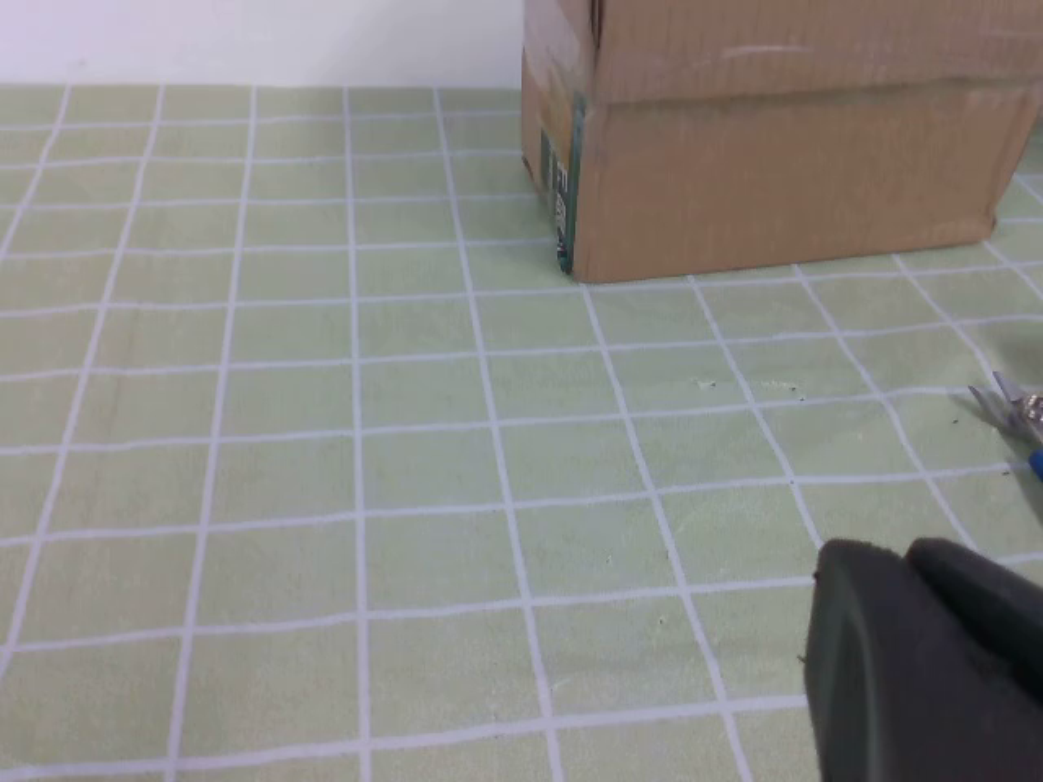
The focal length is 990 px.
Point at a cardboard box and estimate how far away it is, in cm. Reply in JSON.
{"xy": [708, 134], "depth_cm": 38.4}
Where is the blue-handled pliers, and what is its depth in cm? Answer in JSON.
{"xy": [1019, 416], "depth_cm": 36.5}
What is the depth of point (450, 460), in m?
0.340
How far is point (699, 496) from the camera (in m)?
0.331
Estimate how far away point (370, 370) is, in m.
0.374
